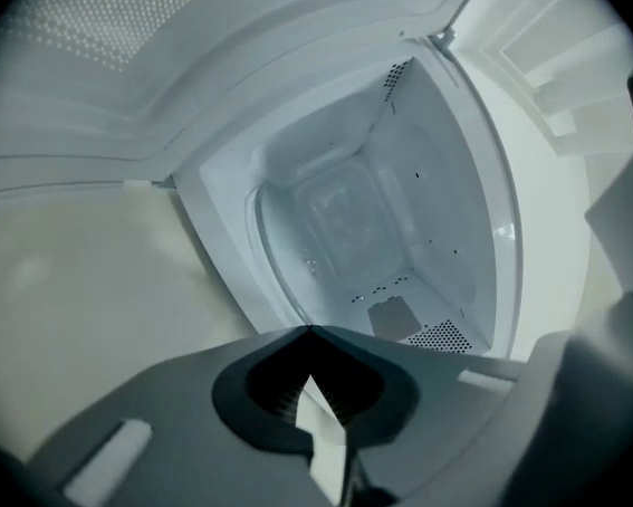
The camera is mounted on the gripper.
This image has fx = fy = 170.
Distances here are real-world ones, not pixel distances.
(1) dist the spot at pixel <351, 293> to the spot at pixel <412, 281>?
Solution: approx 13.4 centimeters
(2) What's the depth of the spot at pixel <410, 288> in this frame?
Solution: 30.8 centimeters from the camera.
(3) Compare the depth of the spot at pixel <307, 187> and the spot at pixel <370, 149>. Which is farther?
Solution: I think the spot at pixel <307, 187>.
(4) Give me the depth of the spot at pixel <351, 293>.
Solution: It's 37.3 centimeters away.
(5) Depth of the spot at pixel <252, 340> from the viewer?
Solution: It's roughly 8.4 centimeters from the lens.
